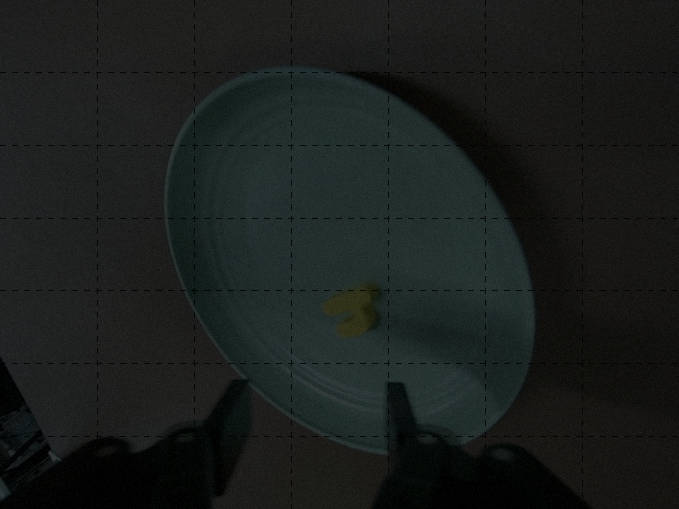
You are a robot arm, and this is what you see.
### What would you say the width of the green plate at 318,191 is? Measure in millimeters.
Width-wise, the green plate at 318,191 comes in at 187 mm.

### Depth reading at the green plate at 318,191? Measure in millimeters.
Along the camera's viewing axis, the green plate at 318,191 is 199 mm out.

